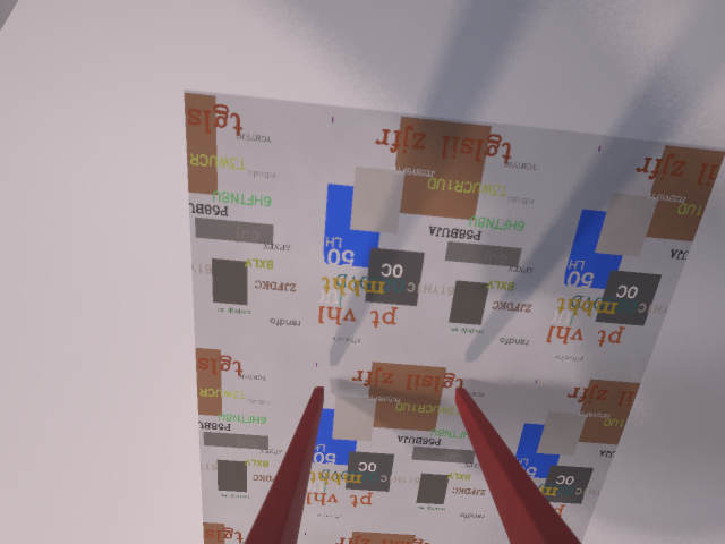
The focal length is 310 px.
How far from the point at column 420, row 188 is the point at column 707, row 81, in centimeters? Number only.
11.2
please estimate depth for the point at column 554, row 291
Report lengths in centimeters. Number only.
13.6
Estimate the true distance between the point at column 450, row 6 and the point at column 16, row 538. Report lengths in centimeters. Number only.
32.9
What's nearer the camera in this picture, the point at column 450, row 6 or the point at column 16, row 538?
point at column 450, row 6
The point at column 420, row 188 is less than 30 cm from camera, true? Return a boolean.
True
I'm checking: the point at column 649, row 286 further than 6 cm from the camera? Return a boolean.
True
